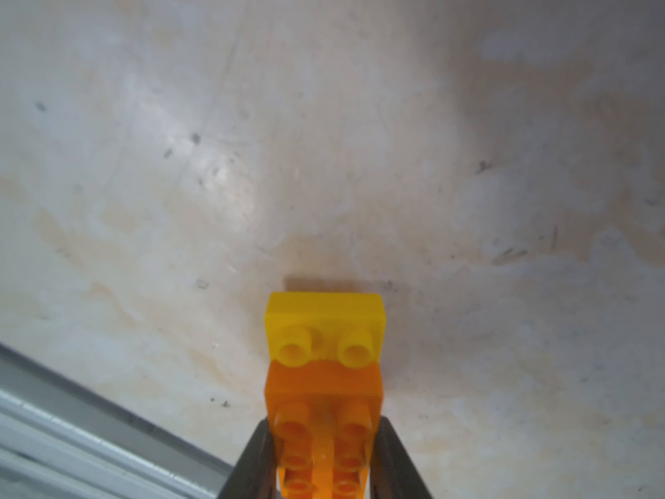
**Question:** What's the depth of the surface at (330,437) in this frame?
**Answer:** roughly 7.9 centimeters

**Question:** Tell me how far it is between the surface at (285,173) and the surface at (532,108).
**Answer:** roughly 5.6 centimeters

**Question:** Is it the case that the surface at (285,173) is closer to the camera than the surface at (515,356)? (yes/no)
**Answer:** yes

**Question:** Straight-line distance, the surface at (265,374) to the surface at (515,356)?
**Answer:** roughly 8.8 centimeters

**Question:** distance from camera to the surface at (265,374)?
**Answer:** roughly 10.1 centimeters

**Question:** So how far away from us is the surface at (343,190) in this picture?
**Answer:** roughly 7.1 centimeters

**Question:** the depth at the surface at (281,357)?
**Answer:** roughly 7.4 centimeters

